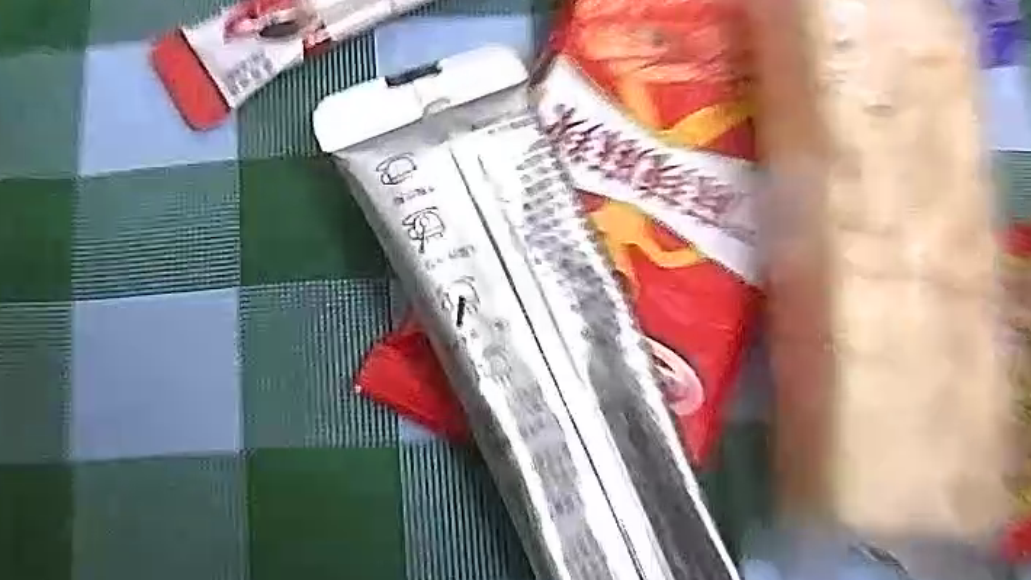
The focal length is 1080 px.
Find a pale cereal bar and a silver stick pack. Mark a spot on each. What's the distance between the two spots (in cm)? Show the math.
Pale cereal bar: pixel (876, 234), depth ≈ 17.0 cm
Silver stick pack: pixel (564, 467), depth ≈ 17.8 cm
Offset in the image plane ≈ 6.7 cm
Depth offset = 17.8 - 17.0 = 0.8 cm
Straight-line distance = sqrt(offset in the image plane^2 + depth offset^2) = sqrt(6.7^2 + 0.8^2) = 6.7 cm
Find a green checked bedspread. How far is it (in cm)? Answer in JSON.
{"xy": [159, 351], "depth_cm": 20.0}
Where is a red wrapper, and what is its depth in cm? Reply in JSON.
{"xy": [651, 89], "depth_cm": 20.3}
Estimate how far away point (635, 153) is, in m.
0.200
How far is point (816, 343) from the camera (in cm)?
17.3
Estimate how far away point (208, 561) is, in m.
0.190
